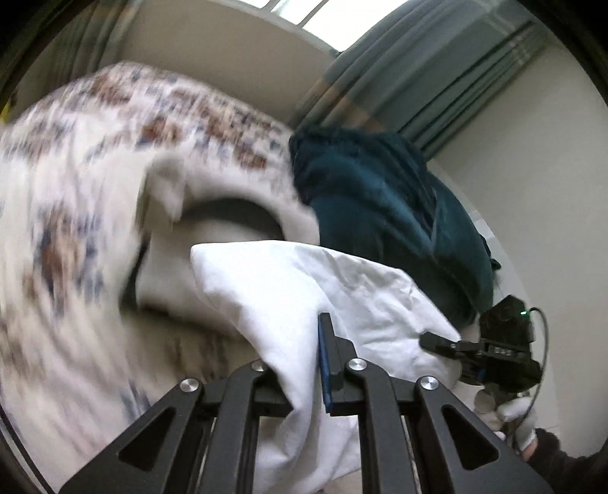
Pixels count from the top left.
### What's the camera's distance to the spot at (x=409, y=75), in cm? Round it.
The spot at (x=409, y=75) sits about 85 centimetres away.

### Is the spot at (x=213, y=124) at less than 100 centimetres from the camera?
yes

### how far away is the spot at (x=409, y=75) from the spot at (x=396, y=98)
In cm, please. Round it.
Roughly 17 centimetres.

